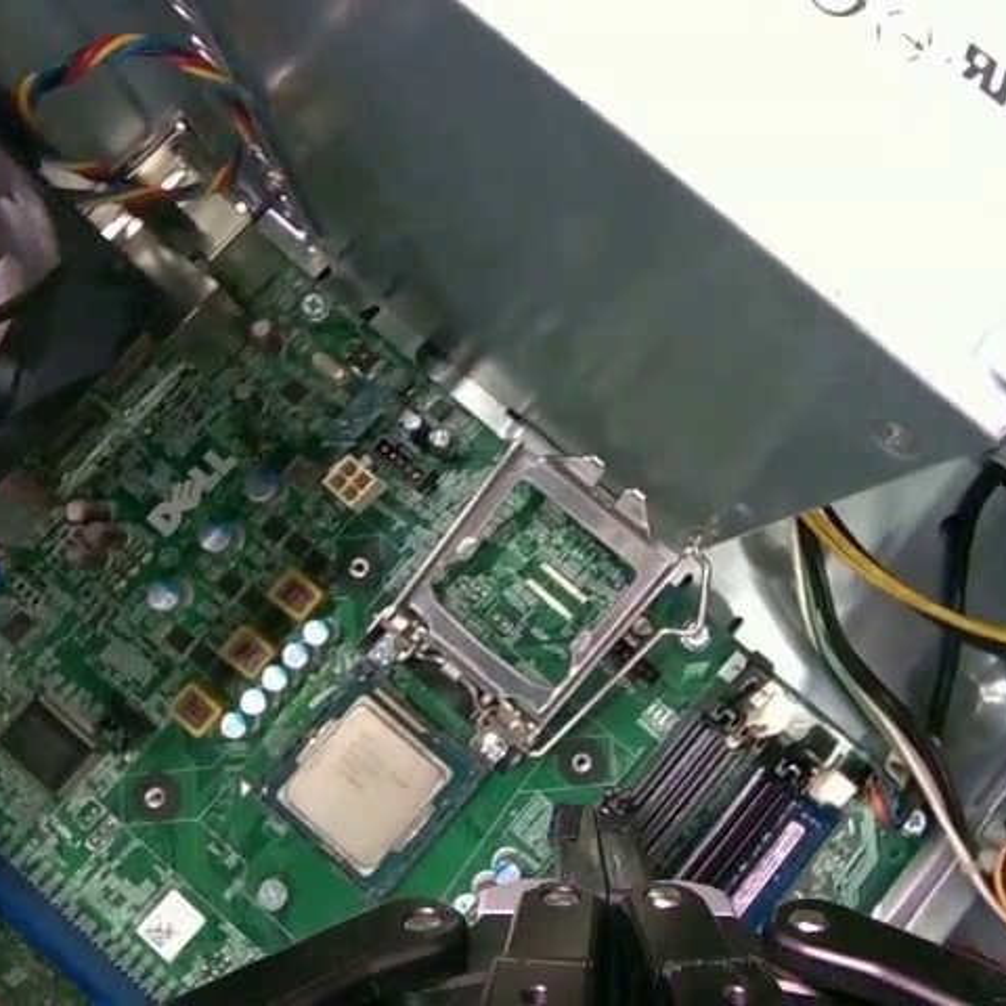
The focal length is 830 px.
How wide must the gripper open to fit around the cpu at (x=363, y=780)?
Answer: ~0.034 meters
